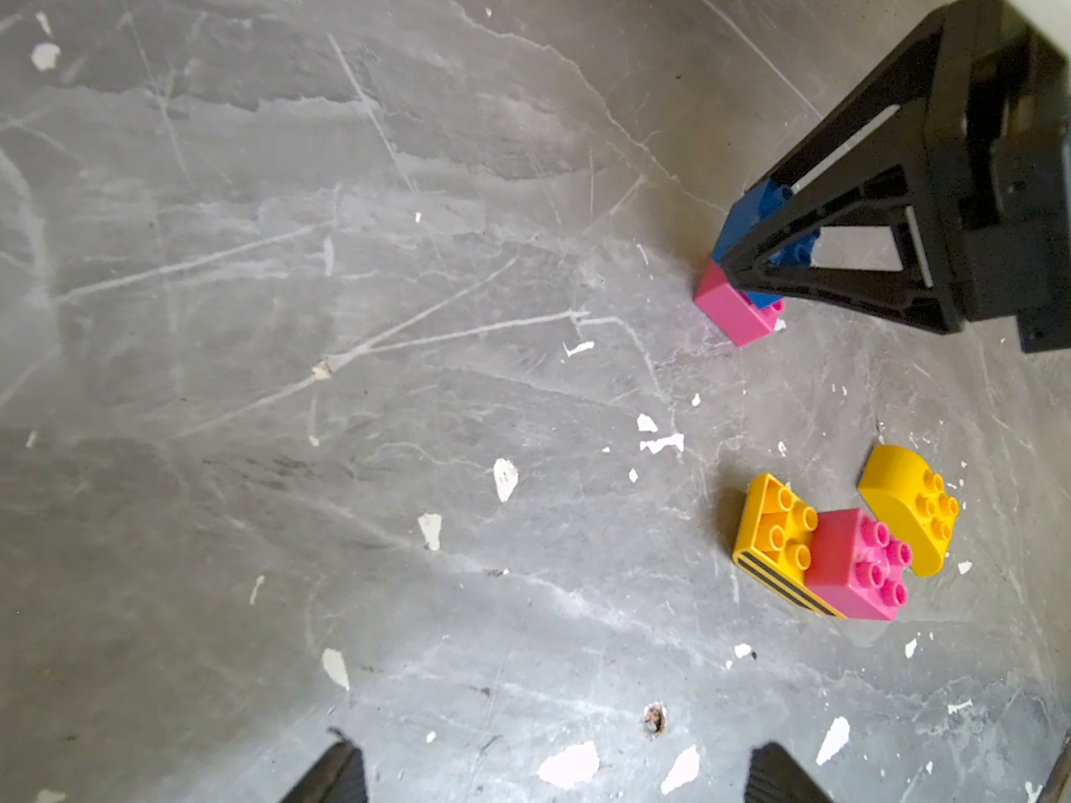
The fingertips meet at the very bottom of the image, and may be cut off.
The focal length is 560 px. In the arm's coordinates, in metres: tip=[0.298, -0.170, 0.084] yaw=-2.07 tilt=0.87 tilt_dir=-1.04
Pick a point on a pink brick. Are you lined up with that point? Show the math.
Pink brick: pixel (736, 308)
Going straight down, the gripper lands at: (412, 709)
Offset right in the image ~ 0.125 m
Offset up in the image ~ 0.140 m
Image right, in the arm's axes = (cos(yaw), sin(yaw)) = (cos(-2.07), sin(-2.07)) = (-0.479, -0.878)
Image up, in the arm's axes = (-sin(yaw), cos(yaw)) = (0.878, -0.479)
Move = offset right * image right + offset up * image up = 0.125 * (-0.479, -0.878) + 0.140 * (0.878, -0.479) = (0.063, -0.177) m
Target = tip + move = (0.298, -0.170) + (0.063, -0.177) = (0.361, -0.347) m
Length of the move = sqrt(0.063**2 + (-0.177)**2) = 0.188 m
Lined up (within 0.02 m)? 0.188 >= 0.02, so no
